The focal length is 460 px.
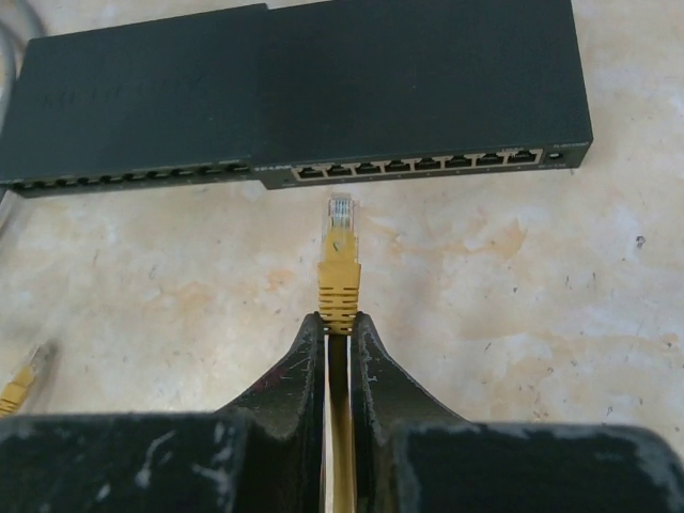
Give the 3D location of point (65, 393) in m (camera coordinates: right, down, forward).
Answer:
(-0.143, 0.071, 0.241)

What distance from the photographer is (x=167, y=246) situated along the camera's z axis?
0.255 m

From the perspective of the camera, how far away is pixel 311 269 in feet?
0.762

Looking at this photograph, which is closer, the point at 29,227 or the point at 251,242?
the point at 251,242

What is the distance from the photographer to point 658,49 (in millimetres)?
228

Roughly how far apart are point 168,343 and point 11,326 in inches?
3.93

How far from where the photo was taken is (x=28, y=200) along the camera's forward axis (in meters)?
0.287

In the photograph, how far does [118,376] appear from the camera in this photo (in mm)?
237

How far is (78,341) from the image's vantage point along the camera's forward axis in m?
0.249

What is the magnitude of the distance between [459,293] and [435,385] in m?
0.043

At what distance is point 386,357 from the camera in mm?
105

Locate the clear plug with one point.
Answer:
[340, 214]

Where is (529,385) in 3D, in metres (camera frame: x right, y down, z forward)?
(0.080, 0.055, 0.194)

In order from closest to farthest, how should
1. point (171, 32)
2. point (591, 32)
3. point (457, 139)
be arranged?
point (457, 139), point (591, 32), point (171, 32)

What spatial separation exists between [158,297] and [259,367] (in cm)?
6.9

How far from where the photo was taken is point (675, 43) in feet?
0.746

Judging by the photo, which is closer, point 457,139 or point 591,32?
point 457,139

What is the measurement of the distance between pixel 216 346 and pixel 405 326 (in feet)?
0.309
